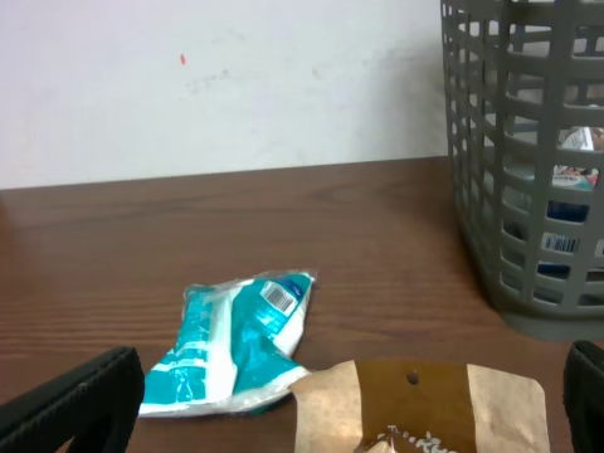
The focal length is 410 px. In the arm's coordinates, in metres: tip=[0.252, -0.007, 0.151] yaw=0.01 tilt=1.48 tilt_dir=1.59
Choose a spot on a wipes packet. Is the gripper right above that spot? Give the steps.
Wipes packet: pixel (227, 370)
Going straight down, the gripper lands: below the image
Offset right in the image ~ -0.078 m
Offset up in the image ~ 0.110 m
Image right, in the arm's axes = (cos(yaw), sin(yaw)) = (cos(0.01), sin(0.01)) = (1.000, 0.010)
Image up, in the arm's axes = (-sin(yaw), cos(yaw)) = (-0.010, 1.000)
Move = offset right * image right + offset up * image up = -0.078 * (1.000, 0.010) + 0.110 * (-0.010, 1.000) = (-0.079, 0.109) m
Goal = tip + move = (0.252, -0.007) + (-0.079, 0.109) = (0.173, 0.102) m
Length of the move = sqrt((-0.079)**2 + 0.109**2) = 0.135 m
Lined up (within 0.02 m)? 0.135 >= 0.02, so no
